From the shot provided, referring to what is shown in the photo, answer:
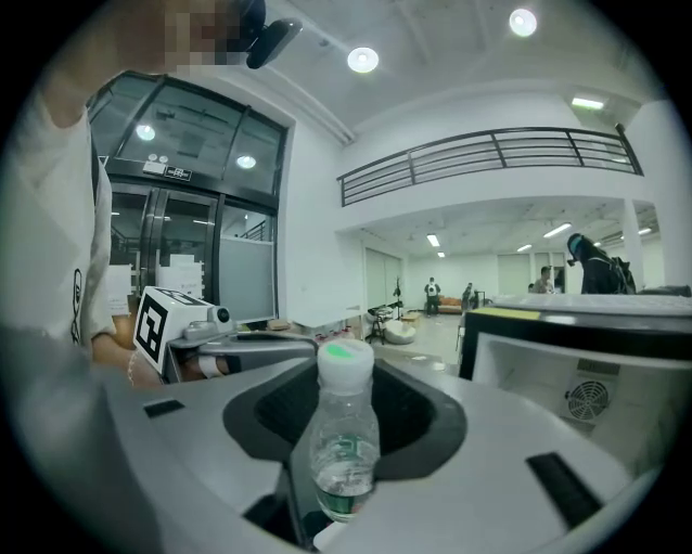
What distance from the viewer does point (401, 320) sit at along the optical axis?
16.139 feet

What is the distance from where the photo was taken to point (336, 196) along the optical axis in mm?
3536

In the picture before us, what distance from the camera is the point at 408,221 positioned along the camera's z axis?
3.536 m

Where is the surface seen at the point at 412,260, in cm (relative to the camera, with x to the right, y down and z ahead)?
(313.1, -76.8, 728.4)

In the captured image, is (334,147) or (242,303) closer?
(242,303)

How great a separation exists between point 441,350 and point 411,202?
3.157 m

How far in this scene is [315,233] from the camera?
9.842 ft

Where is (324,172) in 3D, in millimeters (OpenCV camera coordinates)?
(-474, -2302, 3229)

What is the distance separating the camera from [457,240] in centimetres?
444.3

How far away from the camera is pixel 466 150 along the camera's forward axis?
1983 mm

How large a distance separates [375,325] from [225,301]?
3.616 meters

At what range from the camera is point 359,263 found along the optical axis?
423.9 cm

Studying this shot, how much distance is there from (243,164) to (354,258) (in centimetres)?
304.7

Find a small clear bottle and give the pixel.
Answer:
(344, 433)

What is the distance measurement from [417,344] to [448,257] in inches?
181.34

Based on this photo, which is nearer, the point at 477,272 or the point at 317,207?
the point at 317,207

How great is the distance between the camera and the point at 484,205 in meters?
1.893

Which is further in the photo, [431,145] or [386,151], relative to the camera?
[386,151]
